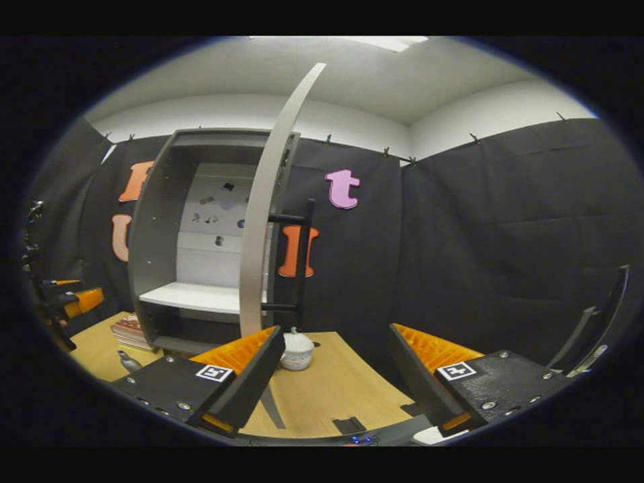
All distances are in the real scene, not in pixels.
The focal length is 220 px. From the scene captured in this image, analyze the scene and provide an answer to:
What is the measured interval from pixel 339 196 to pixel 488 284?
0.91 meters

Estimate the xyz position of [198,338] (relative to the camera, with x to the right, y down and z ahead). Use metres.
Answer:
(-0.476, 0.408, 0.631)

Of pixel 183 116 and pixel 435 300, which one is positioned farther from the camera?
pixel 183 116

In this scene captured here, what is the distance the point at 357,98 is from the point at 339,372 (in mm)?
2383

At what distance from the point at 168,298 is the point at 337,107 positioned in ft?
7.22

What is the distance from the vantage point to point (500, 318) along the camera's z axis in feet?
1.89

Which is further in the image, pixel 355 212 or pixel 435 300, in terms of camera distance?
pixel 355 212

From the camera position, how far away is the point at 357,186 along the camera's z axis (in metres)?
1.20

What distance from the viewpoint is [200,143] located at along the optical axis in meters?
0.53

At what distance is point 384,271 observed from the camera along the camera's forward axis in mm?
1179

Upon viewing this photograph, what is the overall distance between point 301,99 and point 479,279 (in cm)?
95.4

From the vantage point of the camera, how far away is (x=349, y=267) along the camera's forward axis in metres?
1.14

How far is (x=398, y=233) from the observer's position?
3.994ft

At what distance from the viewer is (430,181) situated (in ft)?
3.57

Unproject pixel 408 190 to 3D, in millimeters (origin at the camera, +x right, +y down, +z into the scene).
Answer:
(553, -373, 1255)

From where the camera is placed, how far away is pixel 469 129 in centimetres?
117.2

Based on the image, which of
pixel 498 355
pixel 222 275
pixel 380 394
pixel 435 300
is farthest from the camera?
pixel 435 300

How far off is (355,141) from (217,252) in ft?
5.47

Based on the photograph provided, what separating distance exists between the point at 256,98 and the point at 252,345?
2075 millimetres

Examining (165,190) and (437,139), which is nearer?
(165,190)

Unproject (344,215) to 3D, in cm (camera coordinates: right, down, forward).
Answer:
(12.3, -16.2, 116.3)

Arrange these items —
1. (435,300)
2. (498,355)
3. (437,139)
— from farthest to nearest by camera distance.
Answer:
(437,139) > (435,300) > (498,355)

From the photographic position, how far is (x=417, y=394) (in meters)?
0.07
